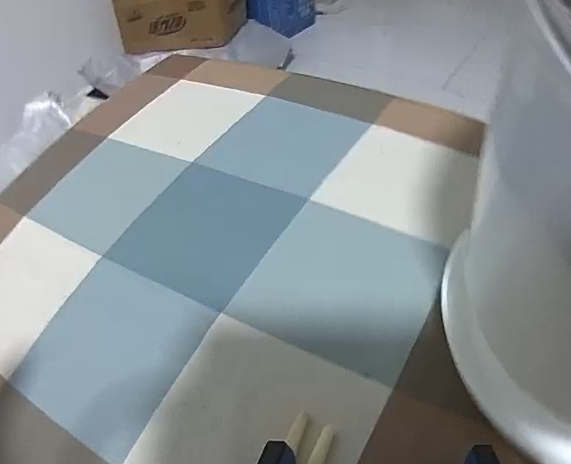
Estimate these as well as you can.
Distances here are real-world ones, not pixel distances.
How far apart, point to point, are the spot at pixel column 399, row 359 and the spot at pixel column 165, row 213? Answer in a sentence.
Going straight from the spot at pixel column 399, row 359 to the spot at pixel column 165, row 213 covers 11.4 cm.

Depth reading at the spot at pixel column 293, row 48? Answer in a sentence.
Relative to the camera, the spot at pixel column 293, row 48 sits at a depth of 121.2 cm.

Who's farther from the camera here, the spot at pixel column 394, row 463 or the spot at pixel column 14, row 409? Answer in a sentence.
Measured from the camera, the farther of the spot at pixel column 394, row 463 and the spot at pixel column 14, row 409 is the spot at pixel column 14, row 409.

